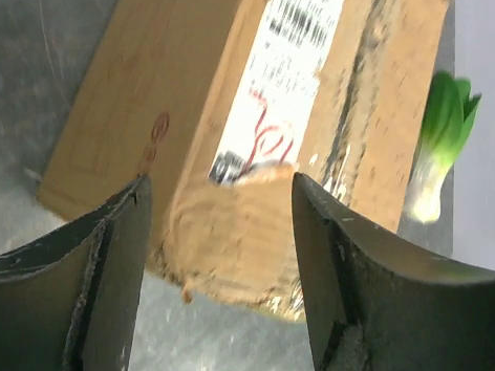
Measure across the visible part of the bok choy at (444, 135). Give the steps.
Actual size ≈ 23.7 cm
Edge pixels: (425, 223), (458, 78)
Size in the image = √((458 − 425)² + (223 − 78)²) = 149 px
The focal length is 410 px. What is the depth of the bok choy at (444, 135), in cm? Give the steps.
Depth = focal length × actual size ÷ size in the image = 410 × 23.7 ÷ 149 = 65.2 cm
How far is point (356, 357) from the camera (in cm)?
7.6
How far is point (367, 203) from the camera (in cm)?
26.2
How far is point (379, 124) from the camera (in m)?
0.267
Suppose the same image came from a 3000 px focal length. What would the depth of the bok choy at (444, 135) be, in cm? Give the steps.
Depth = focal length × actual size ÷ size in the image = 3000 × 23.7 ÷ 149 = 477.2 cm
